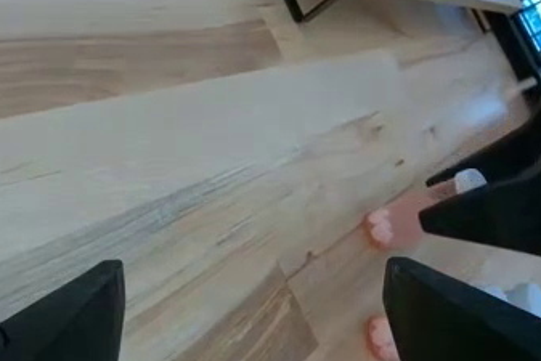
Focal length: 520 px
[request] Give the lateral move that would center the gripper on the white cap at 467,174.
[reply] 12.4 centimetres to the right
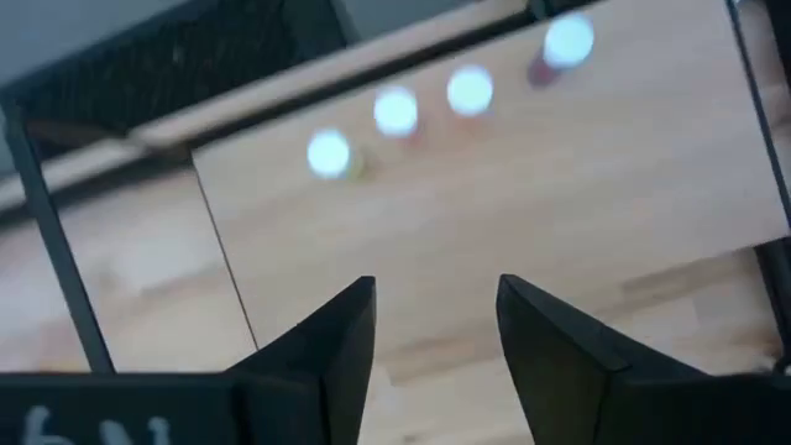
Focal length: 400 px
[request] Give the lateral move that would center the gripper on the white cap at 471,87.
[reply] 3.2 centimetres to the right
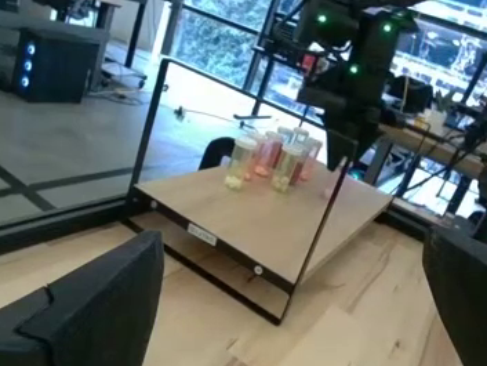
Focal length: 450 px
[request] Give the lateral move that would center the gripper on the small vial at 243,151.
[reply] 2.3 centimetres to the left
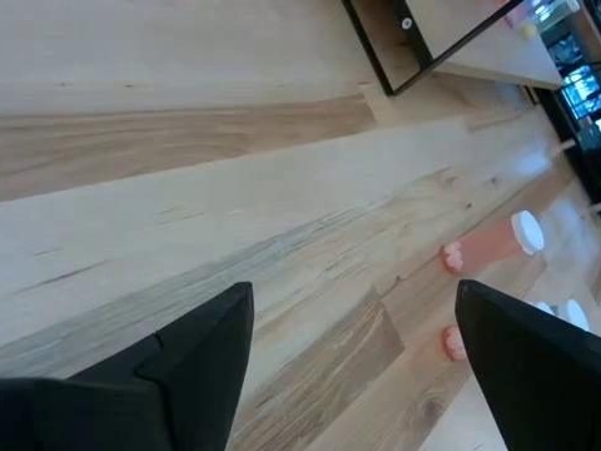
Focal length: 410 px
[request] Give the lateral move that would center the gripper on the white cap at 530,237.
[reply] 12.2 centimetres to the right
